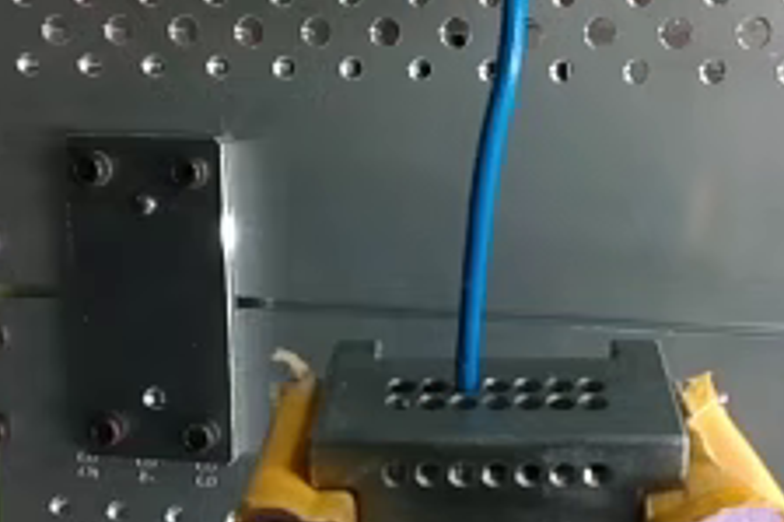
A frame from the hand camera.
The estimated depth of the black bracket from the camera is 318 mm.
